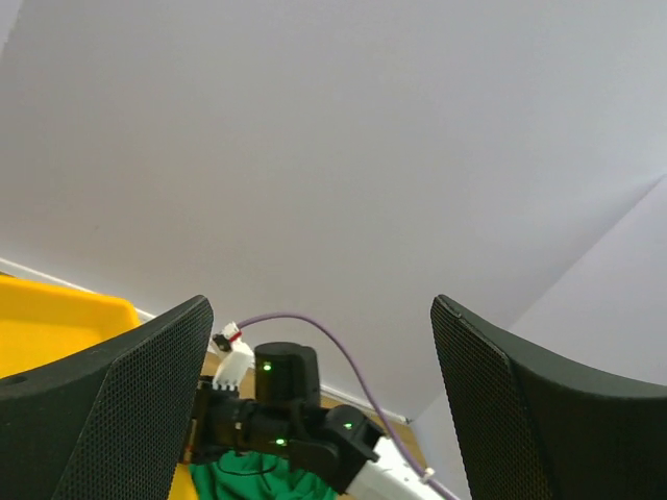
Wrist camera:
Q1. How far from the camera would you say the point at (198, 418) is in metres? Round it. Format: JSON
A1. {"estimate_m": 0.46}

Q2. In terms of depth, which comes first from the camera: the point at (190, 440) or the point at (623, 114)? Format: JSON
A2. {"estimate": "point at (190, 440)"}

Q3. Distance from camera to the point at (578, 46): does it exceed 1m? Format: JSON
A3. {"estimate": false}

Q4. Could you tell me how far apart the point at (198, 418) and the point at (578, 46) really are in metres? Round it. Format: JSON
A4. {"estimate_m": 0.90}

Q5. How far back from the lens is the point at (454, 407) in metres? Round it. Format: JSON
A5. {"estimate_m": 0.12}

